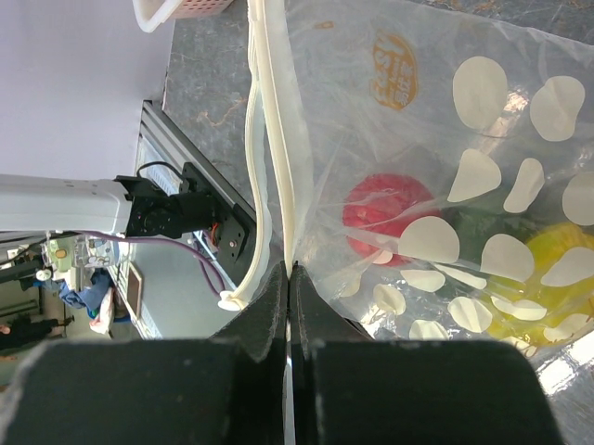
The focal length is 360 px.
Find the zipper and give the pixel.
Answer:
(278, 167)

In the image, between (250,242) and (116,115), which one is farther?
(116,115)

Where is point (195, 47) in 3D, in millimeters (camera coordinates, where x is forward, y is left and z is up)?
(571, 158, 279)

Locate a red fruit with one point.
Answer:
[385, 212]

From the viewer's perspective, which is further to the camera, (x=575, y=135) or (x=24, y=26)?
(x=24, y=26)

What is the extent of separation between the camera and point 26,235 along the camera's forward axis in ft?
2.406

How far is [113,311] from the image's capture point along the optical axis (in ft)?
4.929

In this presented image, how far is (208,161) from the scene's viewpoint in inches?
23.33

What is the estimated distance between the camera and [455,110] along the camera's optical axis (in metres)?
0.293

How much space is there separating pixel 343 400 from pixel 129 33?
77.7 centimetres

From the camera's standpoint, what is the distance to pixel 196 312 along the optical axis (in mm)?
700

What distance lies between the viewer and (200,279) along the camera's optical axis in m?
0.666

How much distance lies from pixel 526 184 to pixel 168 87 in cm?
60.3

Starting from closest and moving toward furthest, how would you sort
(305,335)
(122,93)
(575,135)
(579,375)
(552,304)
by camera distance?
(305,335) < (552,304) < (575,135) < (579,375) < (122,93)

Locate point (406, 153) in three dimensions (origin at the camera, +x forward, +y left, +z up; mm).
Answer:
(330, -102, 64)

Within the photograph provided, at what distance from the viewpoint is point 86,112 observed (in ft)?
2.254

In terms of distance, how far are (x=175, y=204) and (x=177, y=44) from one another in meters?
0.292

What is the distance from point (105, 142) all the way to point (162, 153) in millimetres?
142

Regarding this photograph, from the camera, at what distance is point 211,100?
55.9 cm
